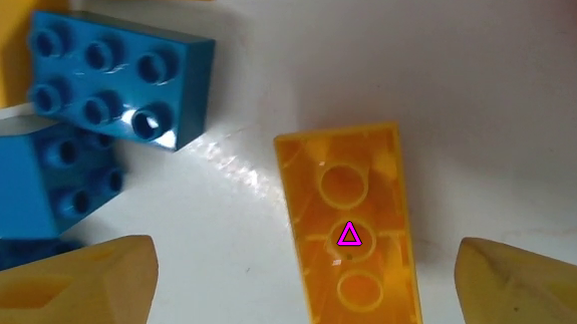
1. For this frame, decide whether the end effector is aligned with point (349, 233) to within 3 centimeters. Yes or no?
yes
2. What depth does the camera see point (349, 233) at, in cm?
about 11.0 centimeters
